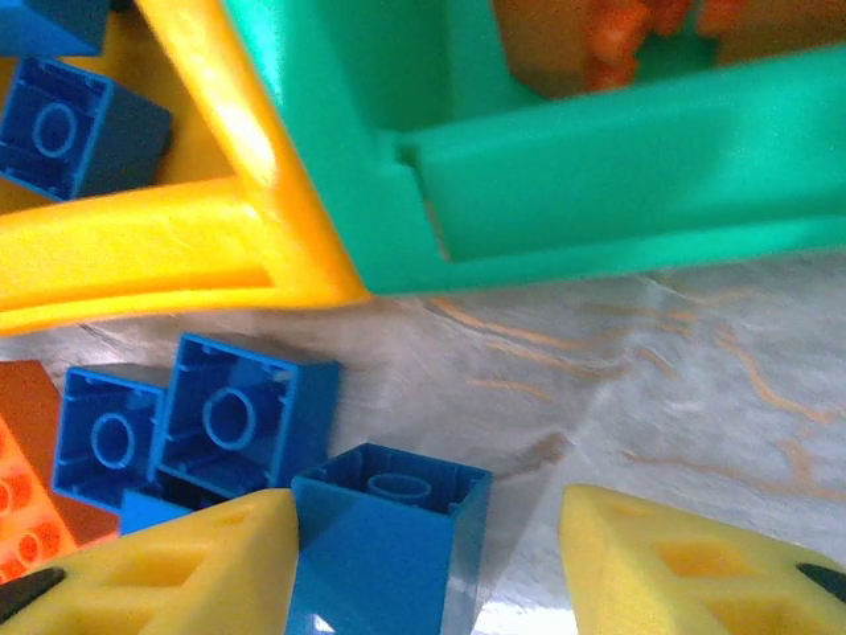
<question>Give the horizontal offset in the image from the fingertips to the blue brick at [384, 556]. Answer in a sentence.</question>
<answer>The left-right offset of the blue brick at [384, 556] with respect to the end effector is 8 millimetres to the left.</answer>
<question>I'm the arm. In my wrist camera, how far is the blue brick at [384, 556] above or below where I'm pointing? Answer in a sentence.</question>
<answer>The up/down offset of the blue brick at [384, 556] from the tool axis, in the gripper's frame, is 2 millimetres down.</answer>
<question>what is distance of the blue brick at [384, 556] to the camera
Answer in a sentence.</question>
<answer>Relative to the camera, the blue brick at [384, 556] sits at a depth of 87 millimetres.</answer>
